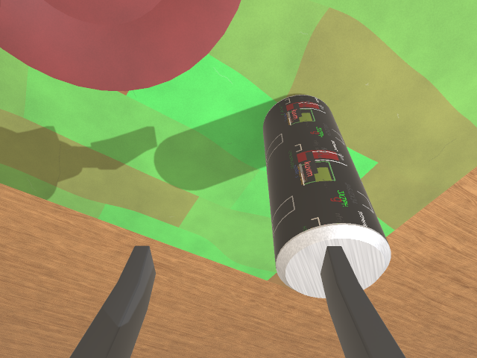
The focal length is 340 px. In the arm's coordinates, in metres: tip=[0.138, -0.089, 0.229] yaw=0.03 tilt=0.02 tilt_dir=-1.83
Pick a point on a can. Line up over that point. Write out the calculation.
Can: pixel (317, 198)
Going straight down, the gripper lands at: (239, 88)
Gap right in the image ~ 0.037 m
Gap up in the image ~ -0.004 m
Image right, in the arm's axes = (cos(yaw), sin(yaw)) = (cos(0.03), sin(0.03)) = (1.000, 0.030)
Image up, in the arm's axes = (-sin(yaw), cos(yaw)) = (-0.030, 1.000)
Move = gap right * image right + gap up * image up = 0.037 * (1.000, 0.030) + (-0.004) * (-0.030, 1.000) = (0.037, -0.003) m
Goal = tip + move = (0.138, -0.089) + (0.037, -0.003) = (0.175, -0.092) m
Distance to move = sqrt(0.037**2 + (-0.003)**2) = 0.037 m
Lined up already (within 0.02 m)? 0.037 >= 0.02, so no
